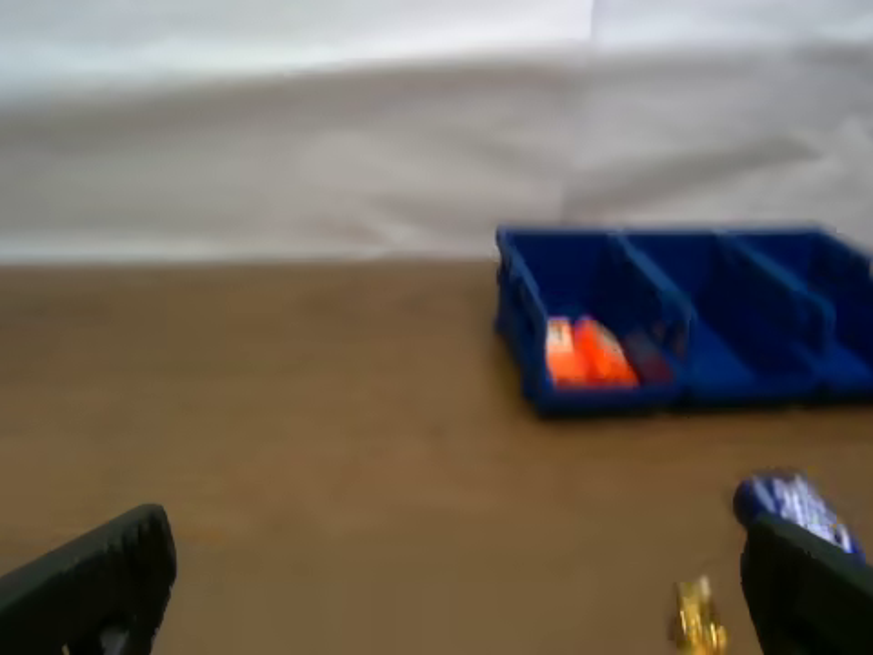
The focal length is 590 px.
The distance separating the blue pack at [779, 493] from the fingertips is 0.290 metres.
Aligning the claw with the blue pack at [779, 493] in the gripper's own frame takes 0.169 metres right and 0.147 metres down.
